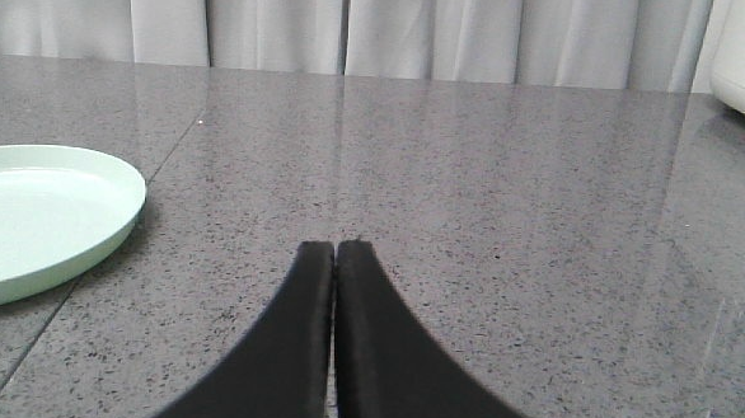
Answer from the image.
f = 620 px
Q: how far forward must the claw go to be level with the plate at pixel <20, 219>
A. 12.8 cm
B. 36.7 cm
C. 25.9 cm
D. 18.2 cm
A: D
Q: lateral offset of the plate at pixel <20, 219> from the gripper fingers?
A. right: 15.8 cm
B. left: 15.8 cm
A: B
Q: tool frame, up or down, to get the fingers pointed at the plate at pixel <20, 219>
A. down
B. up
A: A
